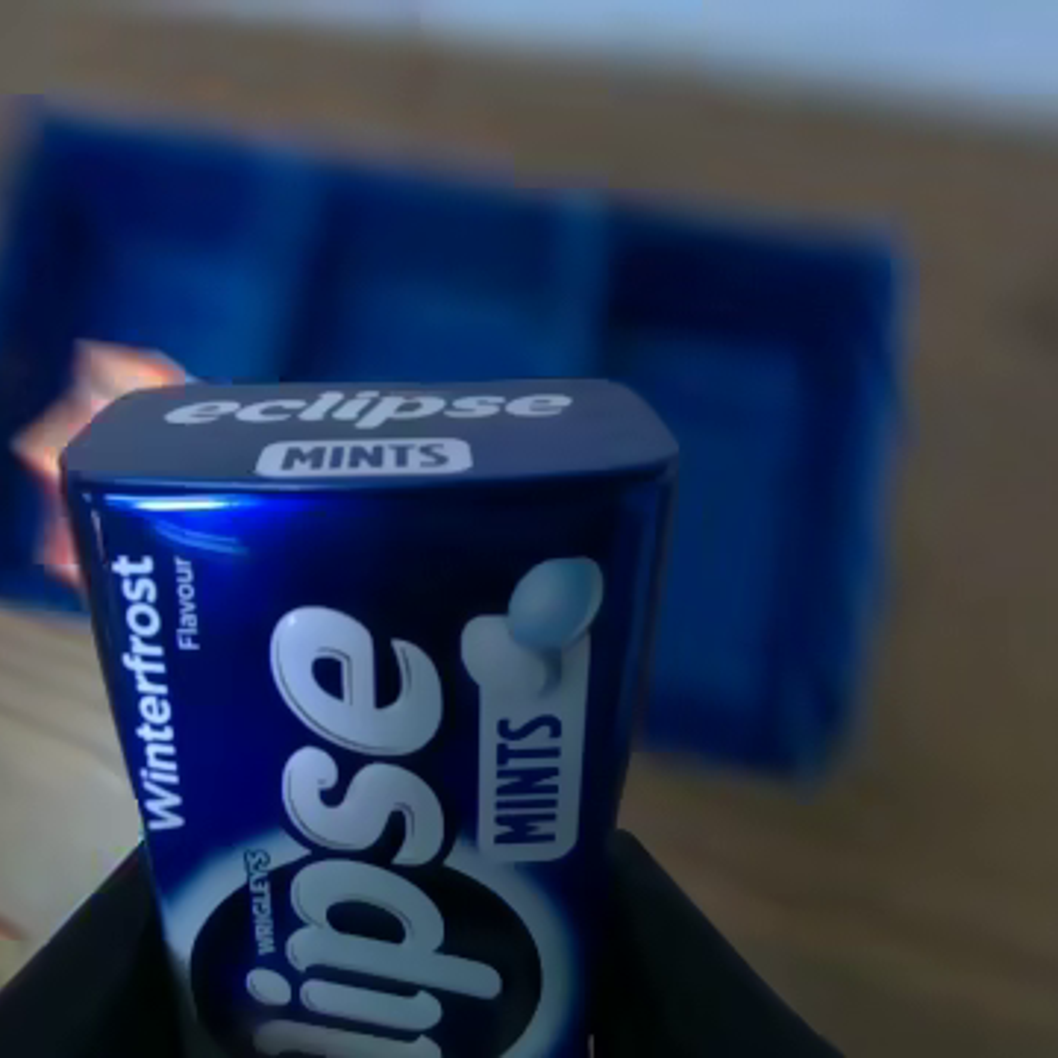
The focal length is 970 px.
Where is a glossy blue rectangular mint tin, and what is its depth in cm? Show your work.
Position in the image: (360, 706)
Endpoints: (116, 718), (633, 718)
Size in pixels = 633 - 116 = 517 px
Actual size ~ 3.4 cm
Distance from the camera = focal length * actual size / size in pixels = 970 * 3.4 / 517 = 6.4 cm
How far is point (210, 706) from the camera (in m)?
0.06
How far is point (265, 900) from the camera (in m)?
0.07
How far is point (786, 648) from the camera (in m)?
0.32
